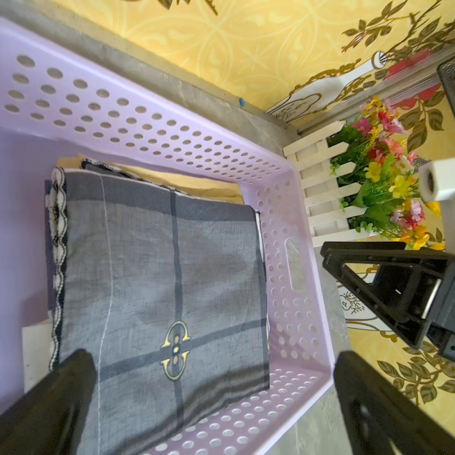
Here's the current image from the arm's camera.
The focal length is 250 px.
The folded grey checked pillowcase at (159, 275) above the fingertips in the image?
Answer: yes
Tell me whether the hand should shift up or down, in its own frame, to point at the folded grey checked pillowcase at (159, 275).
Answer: down
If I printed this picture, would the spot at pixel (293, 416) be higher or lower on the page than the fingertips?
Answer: lower
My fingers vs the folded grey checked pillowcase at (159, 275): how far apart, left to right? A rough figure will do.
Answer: left 4 cm
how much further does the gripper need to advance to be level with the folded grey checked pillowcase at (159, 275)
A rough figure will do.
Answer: about 10 cm
